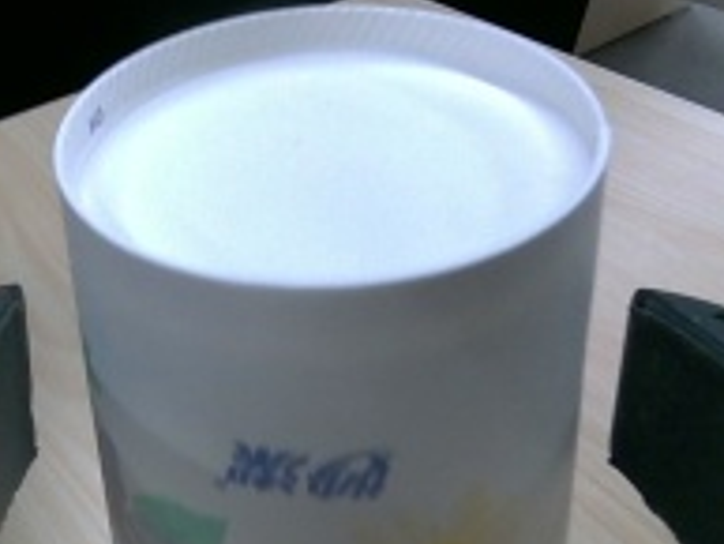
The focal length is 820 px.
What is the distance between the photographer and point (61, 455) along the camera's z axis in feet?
0.896

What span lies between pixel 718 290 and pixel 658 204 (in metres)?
0.061

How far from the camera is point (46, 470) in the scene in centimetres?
26.8

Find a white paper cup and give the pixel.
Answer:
(328, 380)

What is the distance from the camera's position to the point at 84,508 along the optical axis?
257mm

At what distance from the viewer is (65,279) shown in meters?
0.347

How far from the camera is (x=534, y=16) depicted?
4.113 feet

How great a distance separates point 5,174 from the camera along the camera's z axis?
412mm

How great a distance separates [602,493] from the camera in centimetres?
27.0

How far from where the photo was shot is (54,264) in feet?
1.162

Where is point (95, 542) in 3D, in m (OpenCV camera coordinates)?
(-0.084, 0.086, 0.248)

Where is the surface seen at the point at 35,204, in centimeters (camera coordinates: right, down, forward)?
(-16.3, -3.4, 39.0)
